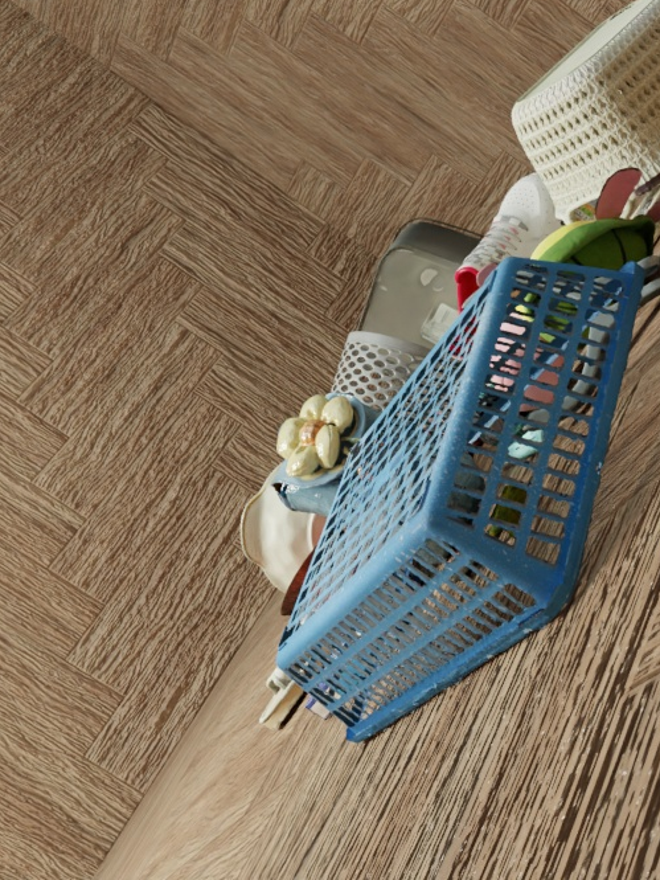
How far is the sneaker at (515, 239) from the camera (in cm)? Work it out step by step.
Edges: (455, 290), (551, 197)
Actual span across the view ≈ 14.0 cm
Span in the image = sqrt((551 - 455)^2 + (290 - 197)^2) = 134 px
Focal length ≈ 1210 px
Depth = focal length * actual span / span in the image = 1210 * 14.0 / 134 = 126.4 cm
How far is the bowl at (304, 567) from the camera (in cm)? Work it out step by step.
Edges: (321, 516), (283, 616)
Actual span across the view ≈ 10.6 cm
Span in the image = sqrt((321 - 283)^2 + (616 - 516)^2) = 107 px
Depth = focal length * actual span / span in the image = 1210 * 10.6 / 107 = 119.9 cm
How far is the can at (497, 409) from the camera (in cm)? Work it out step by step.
Edges: (476, 431), (537, 431)
Actual span across the view ≈ 5.9 cm
Span in the image = 537 - 476 = 61 px
Depth = focal length * actual span / span in the image = 1210 * 5.9 / 61 = 117.0 cm
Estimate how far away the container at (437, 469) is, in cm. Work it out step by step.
Edges: (541, 260), (360, 741)
Actual span across the view ≈ 35.6 cm
Span in the image = sqrt((541 - 360)^2 + (741 - 260)^2) = 514 px
Depth = focal length * actual span / span in the image = 1210 * 35.6 / 514 = 83.8 cm
